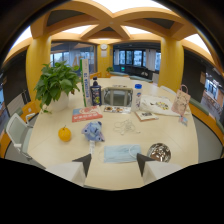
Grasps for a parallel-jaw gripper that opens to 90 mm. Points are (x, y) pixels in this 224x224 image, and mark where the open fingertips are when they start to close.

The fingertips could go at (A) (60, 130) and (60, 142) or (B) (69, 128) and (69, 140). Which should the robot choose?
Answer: A

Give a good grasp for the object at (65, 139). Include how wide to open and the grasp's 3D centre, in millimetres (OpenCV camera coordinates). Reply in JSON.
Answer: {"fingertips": [[57, 136], [72, 131]], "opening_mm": 86, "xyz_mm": [-243, 111, 392]}

